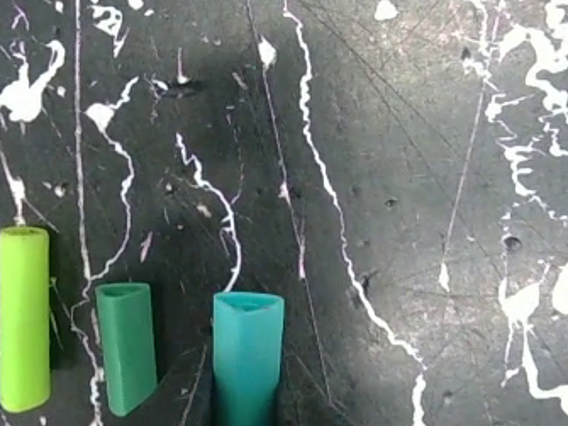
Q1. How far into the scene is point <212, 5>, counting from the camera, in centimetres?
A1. 14.7 centimetres

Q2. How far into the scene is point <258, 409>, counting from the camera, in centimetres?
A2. 11.7 centimetres

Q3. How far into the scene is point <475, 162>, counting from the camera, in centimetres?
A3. 15.3 centimetres

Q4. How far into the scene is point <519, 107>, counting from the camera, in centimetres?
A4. 15.1 centimetres

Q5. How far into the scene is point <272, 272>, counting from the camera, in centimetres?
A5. 15.7 centimetres

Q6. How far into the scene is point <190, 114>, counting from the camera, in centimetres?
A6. 15.1 centimetres

